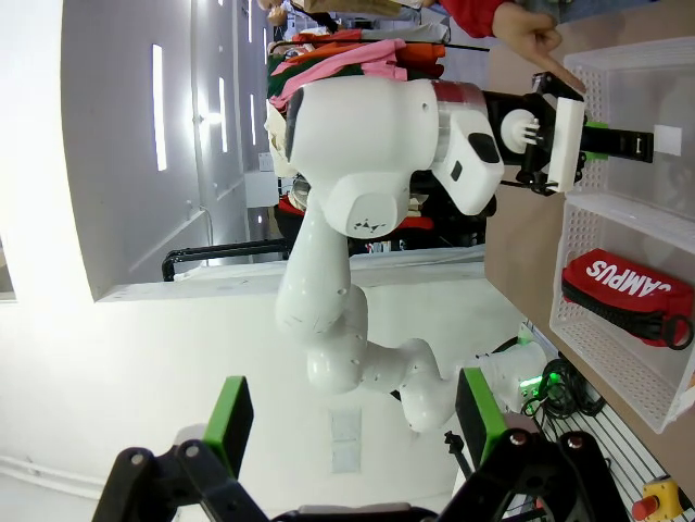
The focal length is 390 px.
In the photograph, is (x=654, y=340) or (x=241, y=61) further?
(x=241, y=61)

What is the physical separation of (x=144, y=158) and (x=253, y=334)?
158.3cm

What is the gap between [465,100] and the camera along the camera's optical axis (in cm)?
31.9

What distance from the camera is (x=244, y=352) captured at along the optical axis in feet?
5.939

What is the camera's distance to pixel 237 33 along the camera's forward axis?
4829 millimetres

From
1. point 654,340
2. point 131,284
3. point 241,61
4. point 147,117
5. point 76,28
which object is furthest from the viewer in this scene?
point 241,61

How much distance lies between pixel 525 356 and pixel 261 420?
1.468 metres

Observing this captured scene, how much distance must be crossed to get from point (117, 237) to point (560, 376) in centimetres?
224.9

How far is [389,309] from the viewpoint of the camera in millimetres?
1979

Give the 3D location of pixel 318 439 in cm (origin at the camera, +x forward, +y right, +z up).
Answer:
(198.7, -16.1, -93.3)

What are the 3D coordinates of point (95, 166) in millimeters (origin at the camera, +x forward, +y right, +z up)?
(1752, -1353, 533)

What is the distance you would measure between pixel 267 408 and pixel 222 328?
0.491 metres

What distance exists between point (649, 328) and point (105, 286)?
2.233 metres

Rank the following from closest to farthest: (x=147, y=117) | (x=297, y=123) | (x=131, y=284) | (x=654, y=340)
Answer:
(x=297, y=123)
(x=654, y=340)
(x=131, y=284)
(x=147, y=117)

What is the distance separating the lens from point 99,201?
1.811 m

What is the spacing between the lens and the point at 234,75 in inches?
191.77

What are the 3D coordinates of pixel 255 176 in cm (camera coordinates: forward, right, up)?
(556.4, -135.8, 131.8)

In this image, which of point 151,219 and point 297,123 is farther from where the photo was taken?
point 151,219

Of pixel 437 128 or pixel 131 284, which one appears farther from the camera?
pixel 131 284

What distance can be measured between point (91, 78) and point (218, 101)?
2.867 metres

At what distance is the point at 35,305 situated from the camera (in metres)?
1.661

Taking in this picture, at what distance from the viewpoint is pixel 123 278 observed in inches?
81.24

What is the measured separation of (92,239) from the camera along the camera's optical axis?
1740 millimetres
